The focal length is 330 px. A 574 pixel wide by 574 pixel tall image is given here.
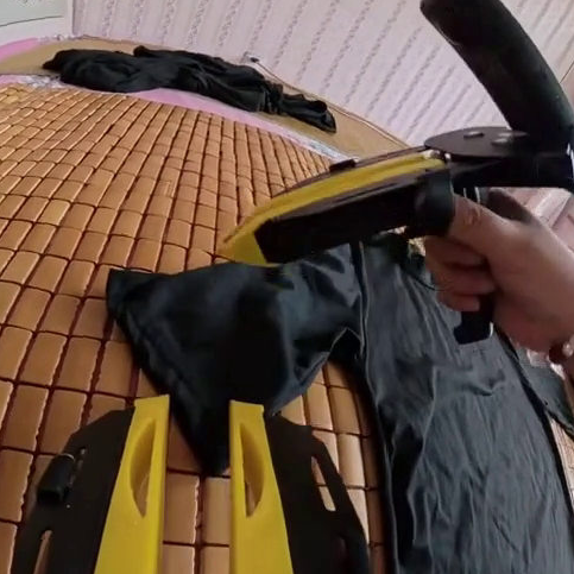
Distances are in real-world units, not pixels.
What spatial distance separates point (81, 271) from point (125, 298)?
0.060 meters

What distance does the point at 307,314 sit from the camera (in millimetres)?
315

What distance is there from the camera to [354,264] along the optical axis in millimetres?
441

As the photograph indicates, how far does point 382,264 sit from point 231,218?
8.79 inches

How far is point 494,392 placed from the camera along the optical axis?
444 mm

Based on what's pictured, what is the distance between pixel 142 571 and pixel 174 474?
0.134 metres

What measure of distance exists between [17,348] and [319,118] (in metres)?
1.127

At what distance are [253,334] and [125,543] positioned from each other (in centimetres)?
21.2

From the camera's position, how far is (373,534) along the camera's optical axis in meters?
0.211

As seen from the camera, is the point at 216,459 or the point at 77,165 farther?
the point at 77,165

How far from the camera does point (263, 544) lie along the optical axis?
0.191 feet

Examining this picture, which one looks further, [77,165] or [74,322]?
[77,165]

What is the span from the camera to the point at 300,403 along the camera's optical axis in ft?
0.862

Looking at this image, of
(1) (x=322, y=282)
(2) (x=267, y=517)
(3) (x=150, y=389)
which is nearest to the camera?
(2) (x=267, y=517)

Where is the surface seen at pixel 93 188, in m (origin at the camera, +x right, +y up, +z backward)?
(-0.220, 0.134, -0.362)

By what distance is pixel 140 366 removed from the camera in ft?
0.716

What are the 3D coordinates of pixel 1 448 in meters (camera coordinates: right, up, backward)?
(-0.170, -0.086, -0.133)

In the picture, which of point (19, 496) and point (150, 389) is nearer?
point (19, 496)

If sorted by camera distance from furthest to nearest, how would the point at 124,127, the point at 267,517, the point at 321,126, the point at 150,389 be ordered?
the point at 321,126, the point at 124,127, the point at 150,389, the point at 267,517

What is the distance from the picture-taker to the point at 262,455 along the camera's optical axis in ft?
0.281

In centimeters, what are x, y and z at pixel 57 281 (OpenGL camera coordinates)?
(-18.9, 1.7, -24.3)

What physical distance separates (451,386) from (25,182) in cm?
56.5

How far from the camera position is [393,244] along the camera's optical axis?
1.829 feet
